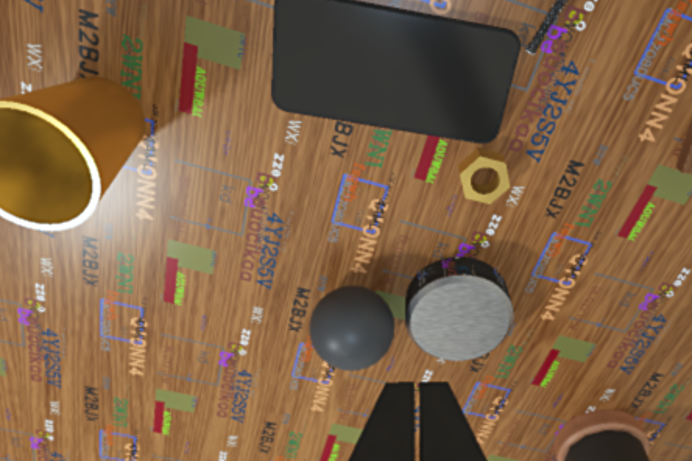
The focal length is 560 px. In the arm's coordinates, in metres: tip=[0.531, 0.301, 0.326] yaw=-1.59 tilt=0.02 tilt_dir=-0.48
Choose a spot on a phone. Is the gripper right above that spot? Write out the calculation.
Phone: at (390, 67)
Going straight down, the gripper lands at: (410, 65)
Error right in the picture ≈ -0.013 m
Error up in the picture ≈ -0.001 m
Picture right, in the arm's axes = (cos(yaw), sin(yaw)) = (cos(-1.59), sin(-1.59)) = (-0.019, -1.000)
Picture up, in the arm's axes = (-sin(yaw), cos(yaw)) = (1.000, -0.019)
Move = error right × picture right + error up × picture up = -0.013 × (-0.019, -1.000) + (-0.001) × (1.000, -0.019) = (-0.001, 0.013) m
Target = tip + move = (0.531, 0.301) + (-0.001, 0.013) = (0.530, 0.314) m
Length of the move = √((-0.001)² + 0.013²) = 0.013 m
Lined up (within 0.02 m)? 0.013 < 0.02, so yes
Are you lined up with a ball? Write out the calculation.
Ball: at (351, 327)
Going straight down, the gripper lands at: (410, 65)
Error right in the picture ≈ -0.045 m
Error up in the picture ≈ -0.171 m
Picture right, in the arm's axes = (cos(yaw), sin(yaw)) = (cos(-1.59), sin(-1.59)) = (-0.019, -1.000)
Picture up, in the arm's axes = (-sin(yaw), cos(yaw)) = (1.000, -0.019)
Move = error right × picture right + error up × picture up = -0.045 × (-0.019, -1.000) + (-0.171) × (1.000, -0.019) = (-0.170, 0.048) m
Target = tip + move = (0.531, 0.301) + (-0.170, 0.048) = (0.361, 0.349) m
Length of the move = √((-0.170)² + 0.048²) = 0.177 m
Lined up (within 0.02 m)? 0.177 ≥ 0.02, so no
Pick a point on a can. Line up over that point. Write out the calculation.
Can: at (458, 309)
Going straight down, the gripper lands at: (410, 65)
Error right in the picture ≈ 0.035 m
Error up in the picture ≈ -0.173 m
Picture right, in the arm's axes = (cos(yaw), sin(yaw)) = (cos(-1.59), sin(-1.59)) = (-0.019, -1.000)
Picture up, in the arm's axes = (-sin(yaw), cos(yaw)) = (1.000, -0.019)
Move = error right × picture right + error up × picture up = 0.035 × (-0.019, -1.000) + (-0.173) × (1.000, -0.019) = (-0.174, -0.032) m
Target = tip + move = (0.531, 0.301) + (-0.174, -0.032) = (0.357, 0.269) m
Length of the move = √((-0.174)² + (-0.032)²) = 0.177 m
Already lined up (within 0.02 m)? 0.177 ≥ 0.02, so no
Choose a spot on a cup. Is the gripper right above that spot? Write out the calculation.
Cup: at (41, 156)
Going straight down, the gripper lands at: (410, 65)
Error right in the picture ≈ -0.230 m
Error up in the picture ≈ -0.044 m
Picture right, in the arm's axes = (cos(yaw), sin(yaw)) = (cos(-1.59), sin(-1.59)) = (-0.019, -1.000)
Picture up, in the arm's axes = (-sin(yaw), cos(yaw)) = (1.000, -0.019)
Move = error right × picture right + error up × picture up = -0.230 × (-0.019, -1.000) + (-0.044) × (1.000, -0.019) = (-0.040, 0.231) m
Target = tip + move = (0.531, 0.301) + (-0.040, 0.231) = (0.491, 0.532) m
Length of the move = √((-0.040)² + 0.231²) = 0.234 m
Lined up (within 0.02 m)? 0.234 ≥ 0.02, so no
